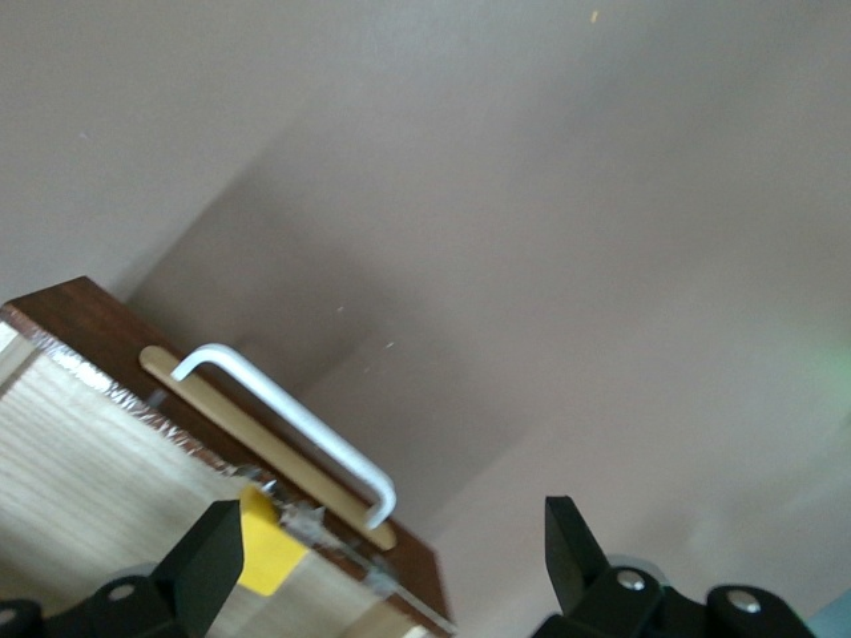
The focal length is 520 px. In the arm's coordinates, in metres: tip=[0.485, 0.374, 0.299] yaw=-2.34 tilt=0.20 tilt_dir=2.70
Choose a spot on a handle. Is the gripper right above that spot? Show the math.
Handle: pixel (305, 419)
Going straight down, the gripper lands at: (389, 285)
Error right in the picture: about -0.055 m
Error up in the picture: about -0.048 m
Picture right, in the arm's axes = (cos(yaw), sin(yaw)) = (cos(-2.34), sin(-2.34)) = (-0.696, -0.718)
Picture up, in the arm's axes = (-sin(yaw), cos(yaw)) = (0.718, -0.696)
Move = error right * picture right + error up * picture up = -0.055 * (-0.696, -0.718) + (-0.048) * (0.718, -0.696) = (0.004, 0.073) m
Target = tip + move = (0.485, 0.374) + (0.004, 0.073) = (0.489, 0.447) m
Length of the move = sqrt(0.004^2 + 0.073^2) = 0.073 m
Lined up (within 0.02 m)? 0.073 >= 0.02, so no
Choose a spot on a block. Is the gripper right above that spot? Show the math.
Block: pixel (270, 549)
Going straight down, the gripper lands at: (389, 285)
Error right in the picture: about -0.078 m
Error up in the picture: about -0.122 m
Picture right, in the arm's axes = (cos(yaw), sin(yaw)) = (cos(-2.34), sin(-2.34)) = (-0.696, -0.718)
Picture up, in the arm's axes = (-sin(yaw), cos(yaw)) = (0.718, -0.696)
Move = error right * picture right + error up * picture up = -0.078 * (-0.696, -0.718) + (-0.122) * (0.718, -0.696) = (-0.033, 0.141) m
Target = tip + move = (0.485, 0.374) + (-0.033, 0.141) = (0.452, 0.515) m
Length of the move = sqrt((-0.033)^2 + 0.141^2) = 0.145 m
Lined up (within 0.02 m)? 0.145 >= 0.02, so no
